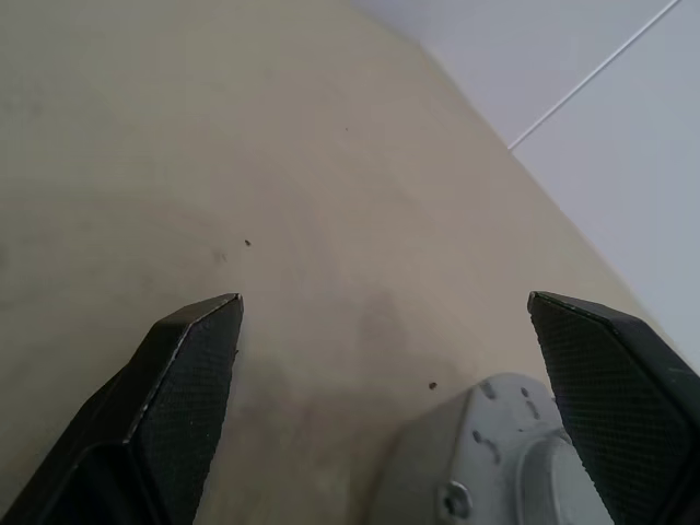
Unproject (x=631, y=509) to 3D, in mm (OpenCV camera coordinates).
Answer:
(45, 39, 67)

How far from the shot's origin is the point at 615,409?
71 mm

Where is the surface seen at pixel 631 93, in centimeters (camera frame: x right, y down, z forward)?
(32.6, -20.1, 47.8)

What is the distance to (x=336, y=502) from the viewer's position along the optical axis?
0.339 ft

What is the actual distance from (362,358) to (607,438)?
0.253ft

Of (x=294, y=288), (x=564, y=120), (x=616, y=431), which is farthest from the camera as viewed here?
(x=564, y=120)

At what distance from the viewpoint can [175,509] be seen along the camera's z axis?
6.4cm

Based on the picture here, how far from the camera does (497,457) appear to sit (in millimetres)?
100

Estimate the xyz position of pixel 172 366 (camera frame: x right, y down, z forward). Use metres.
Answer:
(-0.027, 0.016, 0.066)

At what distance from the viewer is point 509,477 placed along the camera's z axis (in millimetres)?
97

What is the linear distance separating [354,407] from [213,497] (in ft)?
0.159

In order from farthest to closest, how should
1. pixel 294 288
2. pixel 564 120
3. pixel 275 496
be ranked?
pixel 564 120 → pixel 294 288 → pixel 275 496

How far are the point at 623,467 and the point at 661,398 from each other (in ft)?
0.053

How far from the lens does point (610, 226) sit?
1.682 feet

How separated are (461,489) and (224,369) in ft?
0.187

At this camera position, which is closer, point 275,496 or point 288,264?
point 275,496

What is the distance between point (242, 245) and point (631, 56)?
546mm

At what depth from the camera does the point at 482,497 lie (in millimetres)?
91

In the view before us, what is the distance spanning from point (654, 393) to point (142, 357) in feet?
0.255

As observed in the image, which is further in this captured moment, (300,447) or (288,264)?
(288,264)

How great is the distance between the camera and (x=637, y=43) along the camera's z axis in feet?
1.536

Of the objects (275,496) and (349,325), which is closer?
(275,496)

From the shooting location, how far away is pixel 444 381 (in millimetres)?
160
